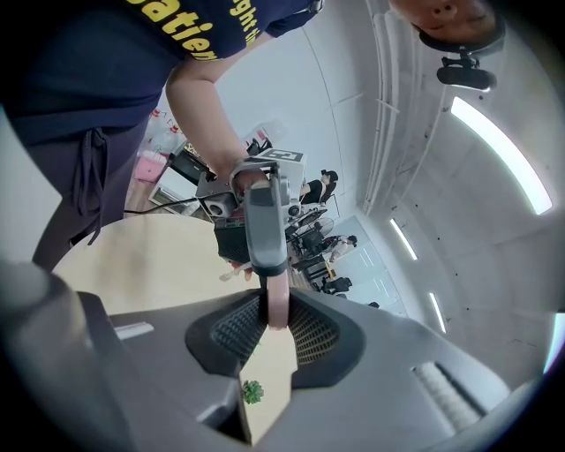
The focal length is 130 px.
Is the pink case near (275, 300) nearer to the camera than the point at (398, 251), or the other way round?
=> The pink case near (275, 300).
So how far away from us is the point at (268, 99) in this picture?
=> About 3.9 feet.
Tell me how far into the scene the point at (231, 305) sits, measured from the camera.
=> About 0.2 feet.
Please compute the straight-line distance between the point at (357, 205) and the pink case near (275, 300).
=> About 16.6 feet.
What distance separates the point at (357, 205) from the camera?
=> About 14.1 feet.
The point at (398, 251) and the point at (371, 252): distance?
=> About 3.0 feet.
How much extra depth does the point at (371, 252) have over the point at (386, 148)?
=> About 6.9 feet.
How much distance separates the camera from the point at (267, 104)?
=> About 4.0 feet.
